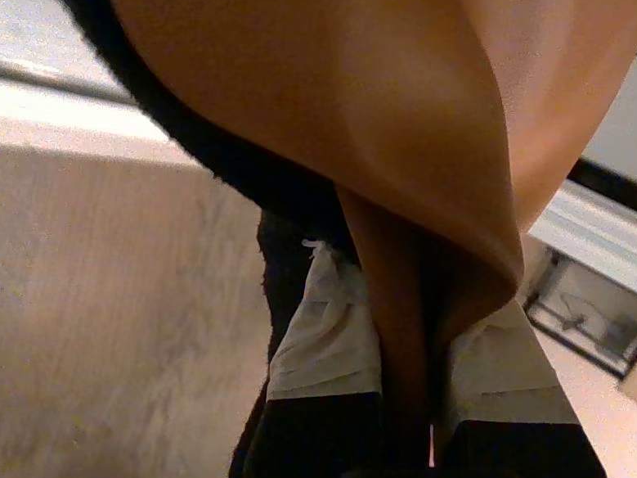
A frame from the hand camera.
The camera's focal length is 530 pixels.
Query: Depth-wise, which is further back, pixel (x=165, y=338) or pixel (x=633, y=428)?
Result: Pixel (x=633, y=428).
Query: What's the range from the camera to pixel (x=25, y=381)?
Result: About 38.5cm.
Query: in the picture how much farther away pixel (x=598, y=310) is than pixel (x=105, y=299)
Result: About 206.3cm.
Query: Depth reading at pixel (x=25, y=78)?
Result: About 22.3cm.
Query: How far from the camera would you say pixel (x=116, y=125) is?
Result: About 26.9cm.
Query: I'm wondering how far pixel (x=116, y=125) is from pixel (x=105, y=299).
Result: About 18.4cm.
